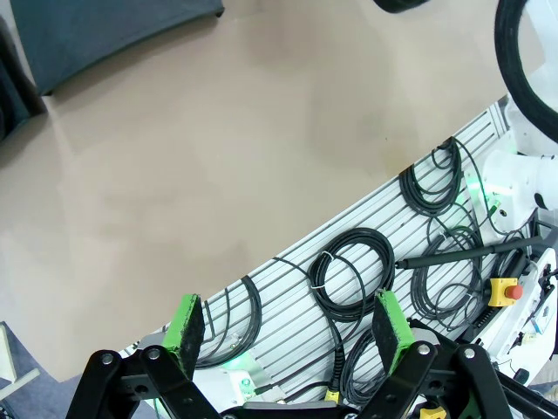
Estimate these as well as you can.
Of the spot at pixel (411, 16) and the spot at pixel (200, 13), which lies nearer to the camera?
The spot at pixel (200, 13)

Which has the lower depth value, the spot at pixel (132, 197) or the spot at pixel (491, 167)?
The spot at pixel (132, 197)

Does the spot at pixel (414, 196) lie beyond 100 cm of the camera?
Nope

What's the camera's distance to the spot at pixel (51, 267)?
31.9 cm

Could you tell me how far apart the spot at pixel (411, 16) and the spot at pixel (132, 197) really are?
47.9 cm

please estimate depth for the spot at pixel (17, 222)
29.9 cm

If you stretched a string from the spot at pixel (491, 167) straight to the spot at pixel (17, 222), how long would it be?
89.4 cm

